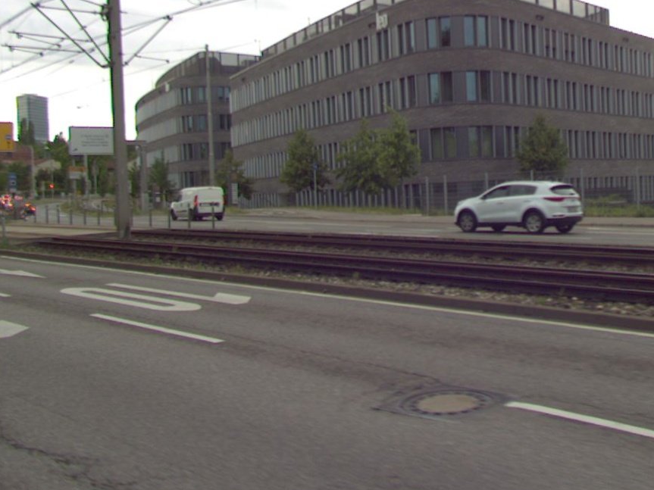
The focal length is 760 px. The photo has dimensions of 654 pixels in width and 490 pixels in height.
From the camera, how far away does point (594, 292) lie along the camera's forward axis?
9.63 metres

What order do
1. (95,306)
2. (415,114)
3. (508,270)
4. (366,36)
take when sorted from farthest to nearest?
1. (366,36)
2. (415,114)
3. (508,270)
4. (95,306)

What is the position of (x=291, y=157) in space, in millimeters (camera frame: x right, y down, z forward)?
(-3008, -7578, 68169)

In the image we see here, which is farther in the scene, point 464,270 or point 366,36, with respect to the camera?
point 366,36

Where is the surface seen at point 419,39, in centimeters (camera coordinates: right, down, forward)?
(626, -1353, 4991)

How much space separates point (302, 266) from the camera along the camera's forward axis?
47.0ft

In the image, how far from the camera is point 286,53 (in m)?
67.8

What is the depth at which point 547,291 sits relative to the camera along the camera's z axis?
400 inches

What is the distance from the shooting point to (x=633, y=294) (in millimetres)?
9176

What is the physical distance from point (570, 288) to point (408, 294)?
2.18 metres

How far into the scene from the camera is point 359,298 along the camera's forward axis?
423 inches

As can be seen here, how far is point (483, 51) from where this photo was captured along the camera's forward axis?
4910cm

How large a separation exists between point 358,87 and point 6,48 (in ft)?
116

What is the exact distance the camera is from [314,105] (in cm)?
6383

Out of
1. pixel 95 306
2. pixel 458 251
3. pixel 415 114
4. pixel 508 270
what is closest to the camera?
pixel 95 306

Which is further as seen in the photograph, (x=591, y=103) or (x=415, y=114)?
(x=591, y=103)

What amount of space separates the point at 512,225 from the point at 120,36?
13854 millimetres

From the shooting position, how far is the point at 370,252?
700 inches

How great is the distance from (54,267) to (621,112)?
2132 inches

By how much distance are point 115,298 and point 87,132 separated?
64.3 m

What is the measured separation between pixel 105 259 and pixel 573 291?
1255 cm

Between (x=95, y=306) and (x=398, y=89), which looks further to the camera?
(x=398, y=89)

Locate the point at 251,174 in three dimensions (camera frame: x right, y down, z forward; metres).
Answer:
(-7.41, -6.96, 77.96)
